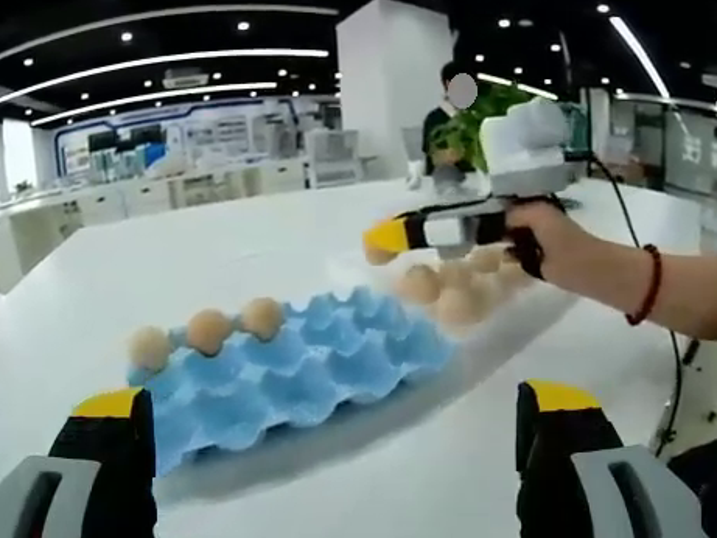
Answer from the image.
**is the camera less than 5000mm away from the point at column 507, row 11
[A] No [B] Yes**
B

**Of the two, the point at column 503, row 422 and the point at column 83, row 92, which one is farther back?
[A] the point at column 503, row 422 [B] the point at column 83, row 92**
B

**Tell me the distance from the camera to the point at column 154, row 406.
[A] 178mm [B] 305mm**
A

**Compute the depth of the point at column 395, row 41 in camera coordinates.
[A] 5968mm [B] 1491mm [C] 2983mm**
C

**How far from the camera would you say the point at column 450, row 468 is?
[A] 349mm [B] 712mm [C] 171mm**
C

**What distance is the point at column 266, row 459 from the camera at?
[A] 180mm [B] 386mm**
A

